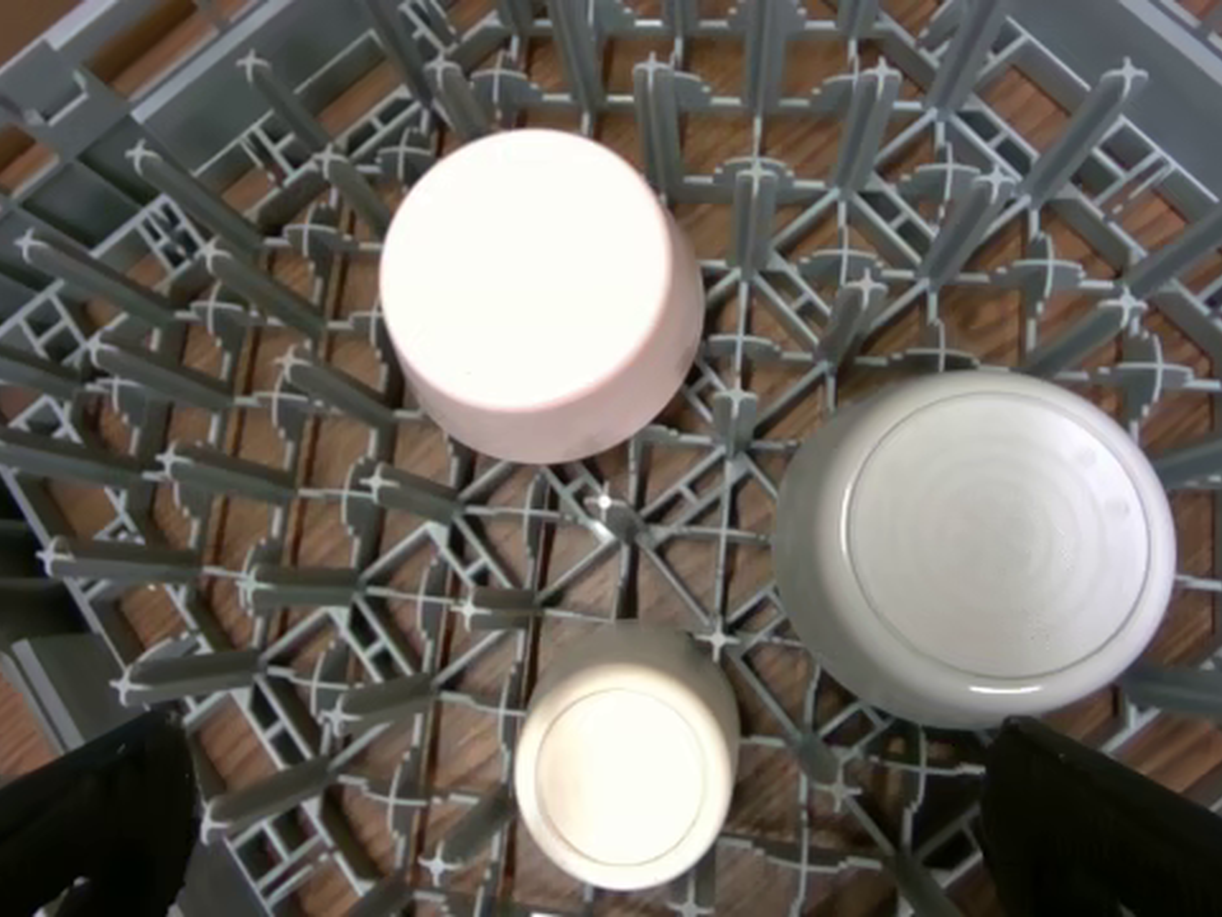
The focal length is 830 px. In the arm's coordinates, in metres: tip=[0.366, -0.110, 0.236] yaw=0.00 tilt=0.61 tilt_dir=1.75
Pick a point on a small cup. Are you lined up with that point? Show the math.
Small cup: pixel (625, 770)
Where the gripper would land if lowered vertically: (646, 668)
Error right in the picture ≈ -0.005 m
Error up in the picture ≈ -0.026 m
Picture right, in the arm's axes = (cos(yaw), sin(yaw)) = (cos(0.00), sin(0.00)) = (1.000, 0.000)
Picture up, in the arm's axes = (-sin(yaw), cos(yaw)) = (0.000, 1.000)
Move = error right · picture right + error up · picture up = -0.005 · (1.000, 0.000) + (-0.026) · (0.000, 1.000) = (-0.005, -0.026) m
New position = tip + move = (0.366, -0.110) + (-0.005, -0.026) = (0.361, -0.136) m
Distance to move = √((-0.005)² + (-0.026)²) = 0.026 m
Lined up (within 0.02 m)? 0.026 ≥ 0.02, so no
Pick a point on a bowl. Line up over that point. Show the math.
Bowl: pixel (538, 286)
Where the gripper would land if lowered vertically: (646, 668)
Error right in the picture ≈ -0.036 m
Error up in the picture ≈ 0.117 m
Picture right, in the arm's axes = (cos(yaw), sin(yaw)) = (cos(0.00), sin(0.00)) = (1.000, 0.000)
Picture up, in the arm's axes = (-sin(yaw), cos(yaw)) = (0.000, 1.000)
Move = error right · picture right + error up · picture up = -0.036 · (1.000, 0.000) + 0.117 · (0.000, 1.000) = (-0.036, 0.117) m
New position = tip + move = (0.366, -0.110) + (-0.036, 0.117) = (0.330, 0.007) m
Distance to move = √((-0.036)² + 0.117²) = 0.122 m
Already lined up (within 0.02 m)? 0.122 ≥ 0.02, so no
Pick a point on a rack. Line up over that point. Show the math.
Rack: pixel (36, 383)
Where the gripper would land if lowered vertically: (646, 668)
Error right in the picture ≈ -0.267 m
Error up in the picture ≈ 0.107 m
Picture right, in the arm's axes = (cos(yaw), sin(yaw)) = (cos(0.00), sin(0.00)) = (1.000, 0.000)
Picture up, in the arm's axes = (-sin(yaw), cos(yaw)) = (0.000, 1.000)
Move = error right · picture right + error up · picture up = -0.267 · (1.000, 0.000) + 0.107 · (0.000, 1.000) = (-0.267, 0.107) m
New position = tip + move = (0.366, -0.110) + (-0.267, 0.107) = (0.099, -0.003) m
Distance to move = √((-0.267)² + 0.107²) = 0.288 m
Already lined up (within 0.02 m)? 0.288 ≥ 0.02, so no
